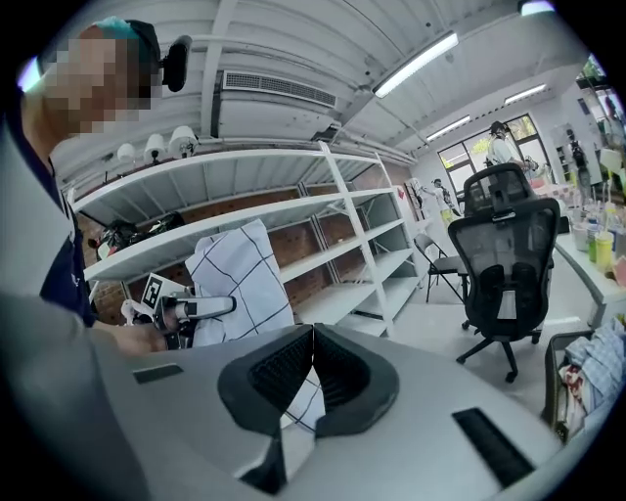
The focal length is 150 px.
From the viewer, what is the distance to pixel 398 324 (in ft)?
4.409

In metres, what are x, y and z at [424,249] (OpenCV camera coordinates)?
(1.249, -0.021, 1.442)

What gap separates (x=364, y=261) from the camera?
214.0 cm

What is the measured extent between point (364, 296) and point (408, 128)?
12.641 feet

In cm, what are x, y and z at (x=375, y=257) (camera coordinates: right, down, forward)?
(89.6, 10.3, 208.9)

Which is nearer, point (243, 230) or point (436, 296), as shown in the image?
point (243, 230)

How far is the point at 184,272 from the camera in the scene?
3.299ft

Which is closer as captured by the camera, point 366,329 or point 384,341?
point 384,341

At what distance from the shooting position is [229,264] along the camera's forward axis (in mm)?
195

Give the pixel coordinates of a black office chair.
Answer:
(504, 259)

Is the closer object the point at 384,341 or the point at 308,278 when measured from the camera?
the point at 384,341

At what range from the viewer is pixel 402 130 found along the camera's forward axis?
8.381 ft

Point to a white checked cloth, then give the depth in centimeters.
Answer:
(243,270), 20.0 centimeters

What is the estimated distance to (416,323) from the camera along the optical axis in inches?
48.38

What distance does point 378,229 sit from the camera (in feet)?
4.575

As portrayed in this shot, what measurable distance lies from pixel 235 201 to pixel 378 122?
292.8 centimetres

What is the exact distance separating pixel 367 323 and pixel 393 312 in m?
0.294

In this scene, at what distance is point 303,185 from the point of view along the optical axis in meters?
1.655

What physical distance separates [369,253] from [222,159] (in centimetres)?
129.4
